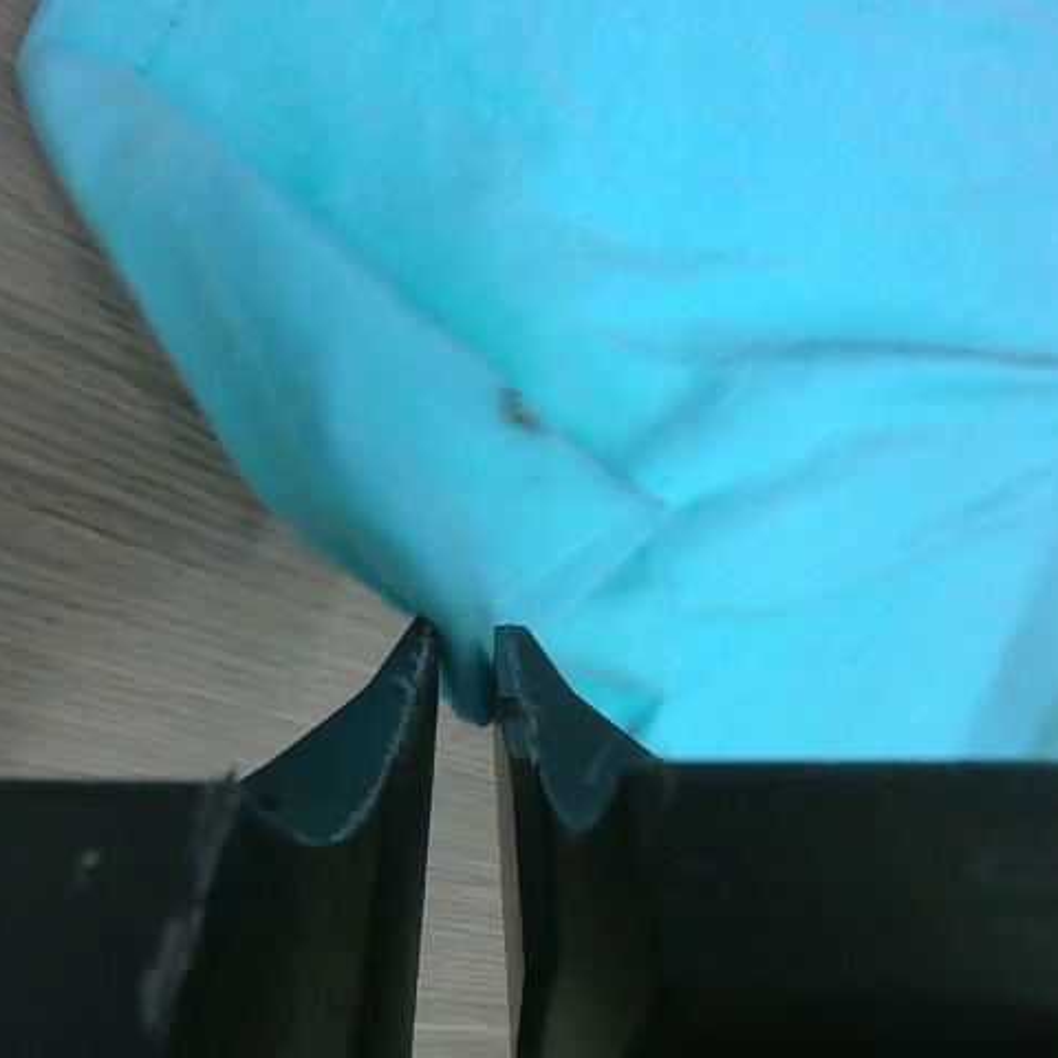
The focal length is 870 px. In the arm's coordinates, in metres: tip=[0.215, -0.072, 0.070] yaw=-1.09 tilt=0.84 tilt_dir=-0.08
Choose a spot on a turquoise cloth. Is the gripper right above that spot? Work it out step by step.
Turquoise cloth: pixel (724, 342)
Going straight down, the gripper lands at: (371, 587)
Gap right in the picture ~ 0.115 m
Gap up in the picture ~ 0.053 m
Picture right, in the arm's axes = (cos(yaw), sin(yaw)) = (cos(-1.09), sin(-1.09)) = (0.462, -0.887)
Picture up, in the arm's axes = (-sin(yaw), cos(yaw)) = (0.887, 0.462)
Move = gap right * picture right + gap up * picture up = 0.115 * (0.462, -0.887) + 0.053 * (0.887, 0.462) = (0.100, -0.078) m
New position = tip + move = (0.215, -0.072) + (0.100, -0.078) = (0.315, -0.150) m
Length of the move = sqrt(0.100**2 + (-0.078)**2) = 0.127 m
Lined up (within 0.02 m)? 0.127 >= 0.02, so no
